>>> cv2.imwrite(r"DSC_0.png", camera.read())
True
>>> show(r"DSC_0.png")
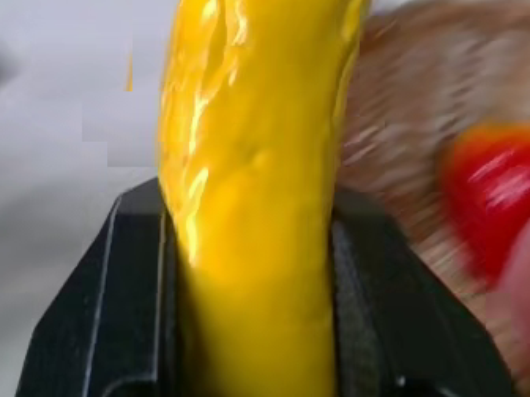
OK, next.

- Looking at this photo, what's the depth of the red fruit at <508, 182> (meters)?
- Approximately 0.250 metres.
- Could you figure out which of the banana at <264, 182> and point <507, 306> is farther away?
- That would be point <507, 306>.
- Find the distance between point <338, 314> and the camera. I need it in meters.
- It's roughly 0.074 metres from the lens.
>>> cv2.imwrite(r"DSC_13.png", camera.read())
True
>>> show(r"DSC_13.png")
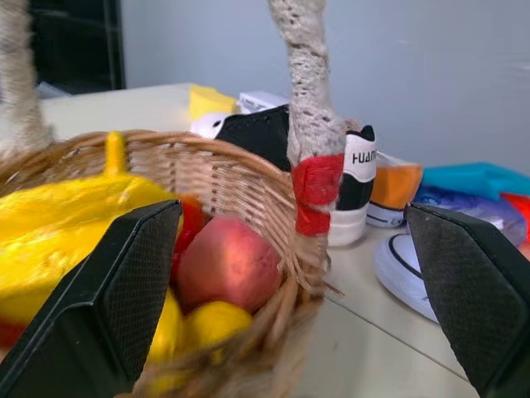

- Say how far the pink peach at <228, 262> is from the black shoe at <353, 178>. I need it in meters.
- They're about 0.167 metres apart.
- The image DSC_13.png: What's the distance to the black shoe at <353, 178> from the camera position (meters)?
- Approximately 0.311 metres.
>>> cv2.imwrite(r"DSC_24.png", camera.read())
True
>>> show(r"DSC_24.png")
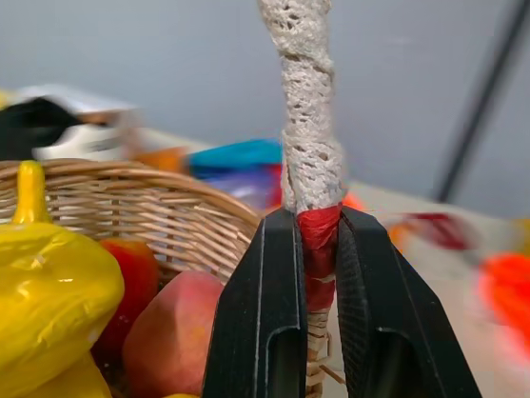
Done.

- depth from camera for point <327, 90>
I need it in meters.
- It's about 0.088 metres away.
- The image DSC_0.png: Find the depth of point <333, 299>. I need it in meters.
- I'd estimate 0.076 metres.
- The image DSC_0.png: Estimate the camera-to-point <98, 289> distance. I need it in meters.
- 0.063 metres from the camera.
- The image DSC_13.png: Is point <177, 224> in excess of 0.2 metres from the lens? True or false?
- false
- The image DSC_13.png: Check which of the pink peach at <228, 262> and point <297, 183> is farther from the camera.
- Looks like the pink peach at <228, 262>.
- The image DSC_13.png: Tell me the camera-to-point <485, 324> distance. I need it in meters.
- It's 0.066 metres away.
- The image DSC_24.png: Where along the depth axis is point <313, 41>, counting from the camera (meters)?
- 0.085 metres, roughly.
